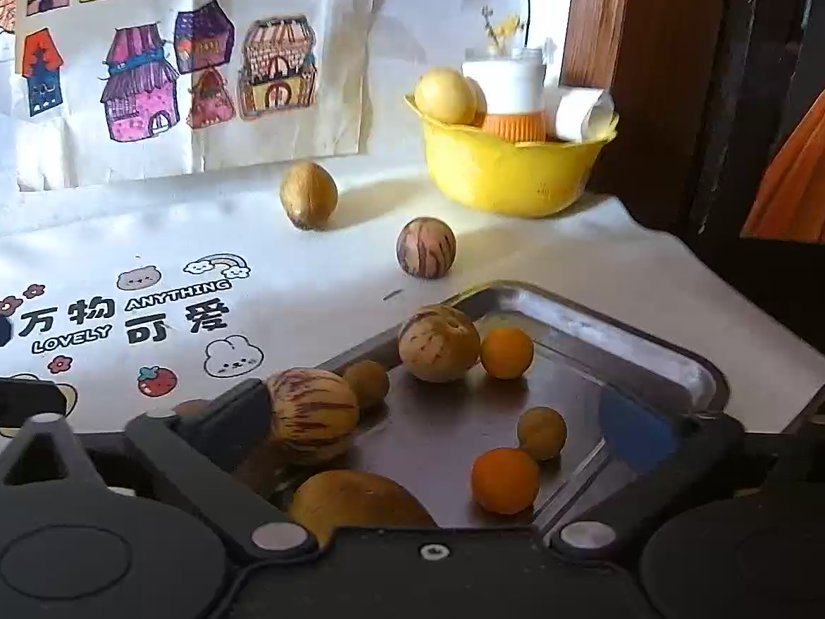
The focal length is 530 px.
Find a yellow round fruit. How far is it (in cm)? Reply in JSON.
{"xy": [442, 94], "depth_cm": 45.3}
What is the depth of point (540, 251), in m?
0.47
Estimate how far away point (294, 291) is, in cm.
38.8
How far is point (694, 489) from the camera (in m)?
0.06
